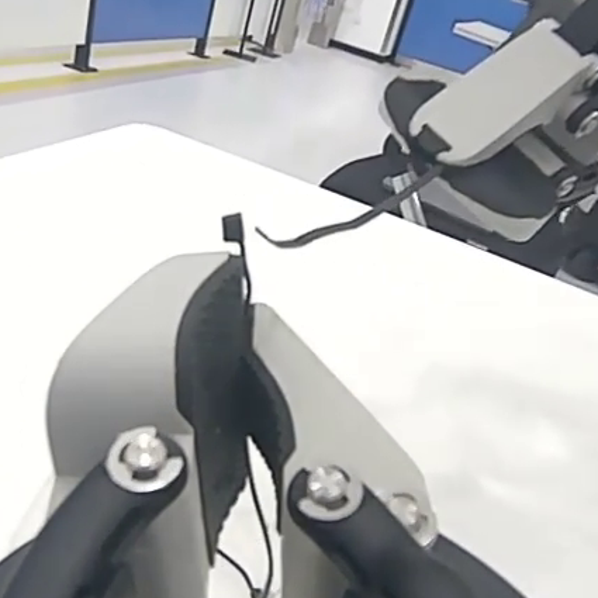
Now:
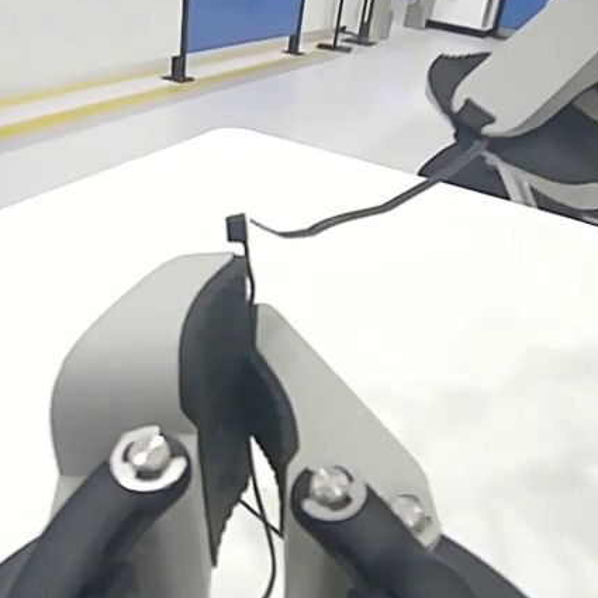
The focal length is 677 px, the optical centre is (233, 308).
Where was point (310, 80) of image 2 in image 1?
[214, 85]
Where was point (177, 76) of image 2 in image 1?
[81, 65]
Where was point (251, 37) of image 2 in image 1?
[157, 34]
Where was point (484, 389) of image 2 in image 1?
[389, 402]
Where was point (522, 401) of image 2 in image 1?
[422, 415]
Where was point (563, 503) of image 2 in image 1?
[459, 511]
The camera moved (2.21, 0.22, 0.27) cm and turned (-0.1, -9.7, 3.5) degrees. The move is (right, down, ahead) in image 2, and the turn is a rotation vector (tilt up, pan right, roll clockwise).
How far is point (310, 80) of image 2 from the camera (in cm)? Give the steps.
Match in image 1: (214, 85)
Lens distortion: small
With the camera's turn undone = (214, 85) rotated by (0.1, 9.7, -3.5) degrees = (315, 80)
Disparity in x = 315 − 310 = 5 px, too small to triangulate
Depth by eye ≈ 387.7 cm
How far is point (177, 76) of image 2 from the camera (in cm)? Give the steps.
Match in image 1: (81, 65)
Lens distortion: small
With the camera's turn undone = (81, 65) rotated by (0.1, 9.7, -3.5) degrees = (184, 76)
Disparity in x = 184 − 177 = 7 px, too small to triangulate
Depth by eye ≈ 345.8 cm
